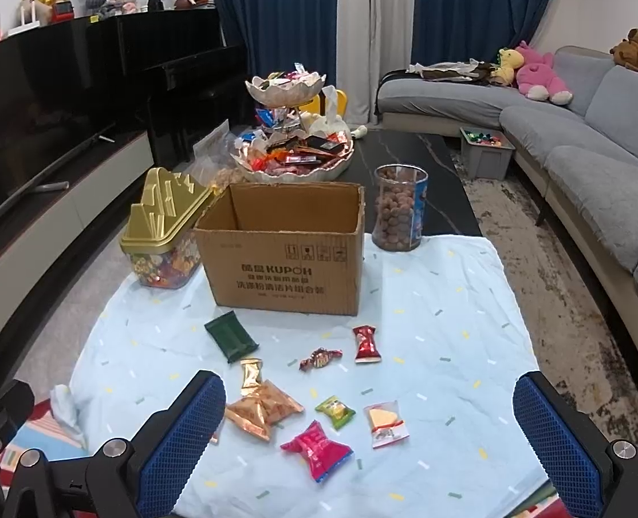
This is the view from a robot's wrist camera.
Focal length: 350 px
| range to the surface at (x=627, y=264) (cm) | 69.9 |
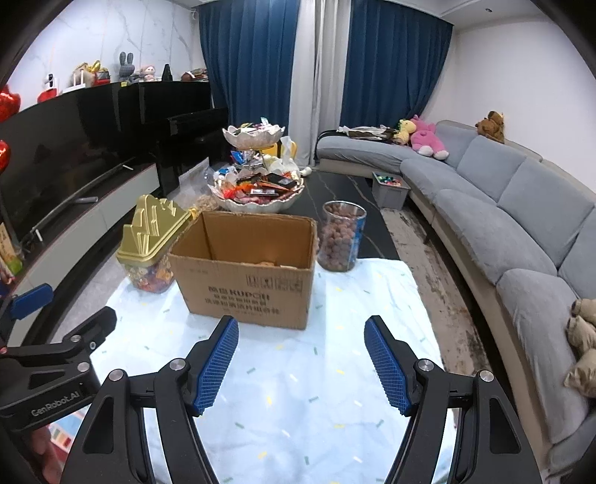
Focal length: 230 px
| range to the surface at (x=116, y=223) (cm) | 112.7 |
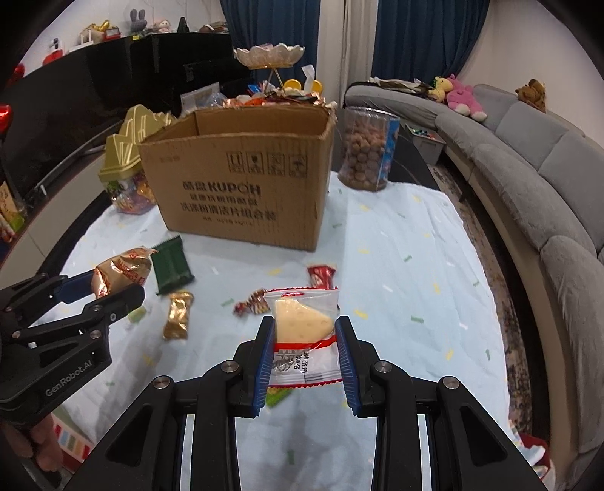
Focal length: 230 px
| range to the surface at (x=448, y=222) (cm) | 34.4 |
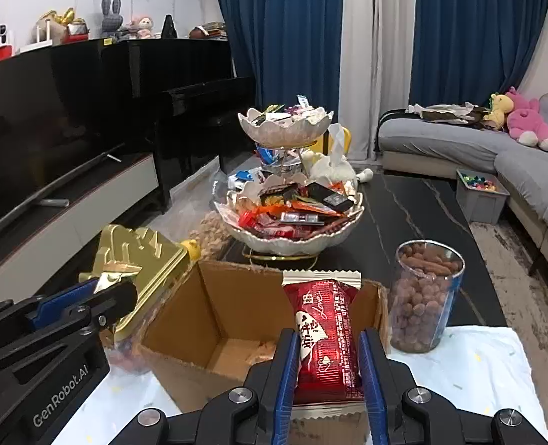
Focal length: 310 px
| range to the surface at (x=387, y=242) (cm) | 65.8 |
